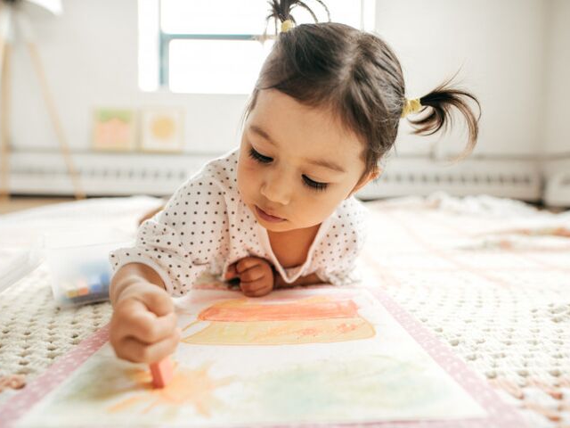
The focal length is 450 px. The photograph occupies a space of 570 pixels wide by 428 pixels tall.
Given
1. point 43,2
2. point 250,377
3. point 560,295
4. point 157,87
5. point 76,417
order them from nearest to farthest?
1. point 76,417
2. point 250,377
3. point 560,295
4. point 43,2
5. point 157,87

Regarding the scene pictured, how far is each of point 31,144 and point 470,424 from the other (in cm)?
290

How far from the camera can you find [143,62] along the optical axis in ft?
8.88

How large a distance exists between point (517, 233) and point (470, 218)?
0.51 metres

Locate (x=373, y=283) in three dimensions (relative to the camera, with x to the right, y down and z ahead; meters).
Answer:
(0.15, 0.12, 0.75)

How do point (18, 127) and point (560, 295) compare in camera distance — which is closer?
point (560, 295)

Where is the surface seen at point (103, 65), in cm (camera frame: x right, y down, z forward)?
(-107, -87, 266)

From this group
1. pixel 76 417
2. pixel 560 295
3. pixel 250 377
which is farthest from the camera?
pixel 560 295

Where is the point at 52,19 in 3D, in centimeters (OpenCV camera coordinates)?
(-135, -113, 263)

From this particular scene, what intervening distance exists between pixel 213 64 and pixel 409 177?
4.54 feet

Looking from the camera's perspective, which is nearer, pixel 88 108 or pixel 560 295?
pixel 560 295

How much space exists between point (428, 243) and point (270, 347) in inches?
33.5

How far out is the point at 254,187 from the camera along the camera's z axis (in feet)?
1.76

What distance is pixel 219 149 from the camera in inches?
106

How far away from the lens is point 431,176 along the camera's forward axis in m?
2.67

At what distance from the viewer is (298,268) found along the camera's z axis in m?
0.72

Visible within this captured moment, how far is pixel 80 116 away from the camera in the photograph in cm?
265

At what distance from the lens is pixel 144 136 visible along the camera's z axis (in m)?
2.64

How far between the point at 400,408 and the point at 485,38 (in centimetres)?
278

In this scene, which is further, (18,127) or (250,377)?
(18,127)

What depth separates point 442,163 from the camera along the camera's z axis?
2591 millimetres

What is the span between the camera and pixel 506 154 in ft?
8.68
